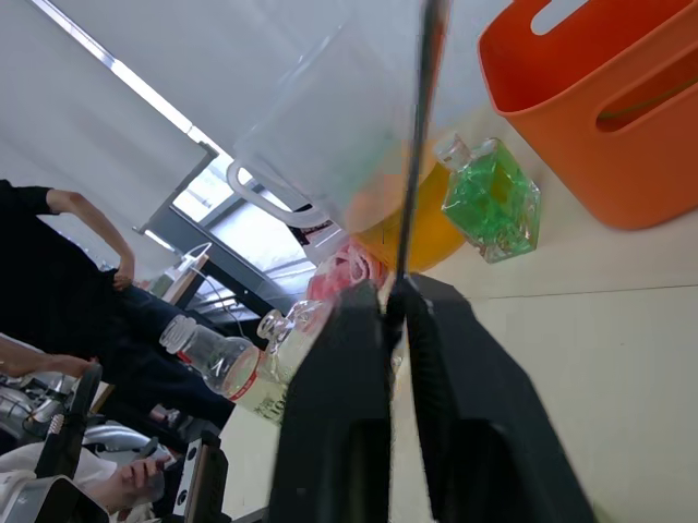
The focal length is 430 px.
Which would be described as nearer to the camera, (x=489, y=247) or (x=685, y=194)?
(x=685, y=194)

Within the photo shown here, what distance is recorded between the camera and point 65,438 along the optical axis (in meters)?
0.231

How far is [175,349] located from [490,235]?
33.6cm

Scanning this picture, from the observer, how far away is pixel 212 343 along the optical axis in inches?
17.68

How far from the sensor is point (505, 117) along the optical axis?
0.303m

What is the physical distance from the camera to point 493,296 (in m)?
0.415

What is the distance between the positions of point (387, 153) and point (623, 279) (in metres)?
0.259

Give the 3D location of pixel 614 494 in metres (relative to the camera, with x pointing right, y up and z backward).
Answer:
(0.152, -0.135, -0.239)

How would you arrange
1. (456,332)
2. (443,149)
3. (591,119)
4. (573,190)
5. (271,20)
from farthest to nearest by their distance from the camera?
(271,20) > (443,149) > (573,190) > (591,119) > (456,332)

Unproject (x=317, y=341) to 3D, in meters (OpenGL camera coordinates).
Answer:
(-0.005, -0.015, -0.075)

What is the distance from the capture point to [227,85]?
1043mm

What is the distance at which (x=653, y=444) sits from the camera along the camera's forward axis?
0.241 metres

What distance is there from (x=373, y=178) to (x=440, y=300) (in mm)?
413

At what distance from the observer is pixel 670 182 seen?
0.293 meters

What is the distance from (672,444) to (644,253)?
147 millimetres

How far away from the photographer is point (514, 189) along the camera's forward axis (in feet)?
1.382

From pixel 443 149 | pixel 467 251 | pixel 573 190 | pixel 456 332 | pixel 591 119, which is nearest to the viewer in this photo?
pixel 456 332

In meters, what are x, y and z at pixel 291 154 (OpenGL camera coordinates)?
(-0.064, 0.117, -0.481)

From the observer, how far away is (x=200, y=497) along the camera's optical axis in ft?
0.626

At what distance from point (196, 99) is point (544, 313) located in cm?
107.0

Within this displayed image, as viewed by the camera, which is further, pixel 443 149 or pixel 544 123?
pixel 443 149

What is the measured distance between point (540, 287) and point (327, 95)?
11.02 inches
